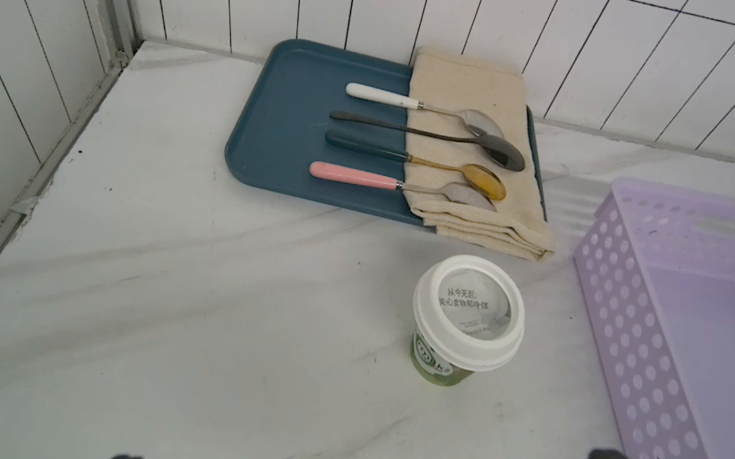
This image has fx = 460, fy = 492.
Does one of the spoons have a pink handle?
Yes, one does.
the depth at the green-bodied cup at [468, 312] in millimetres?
308
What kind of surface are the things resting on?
A white marble-patterned surface
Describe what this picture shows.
Four spoons with different handles lie across a blue tray and a folded beige cloth, with a white-lidded cup and a light purple plastic basket nearby on a white marbled surface.
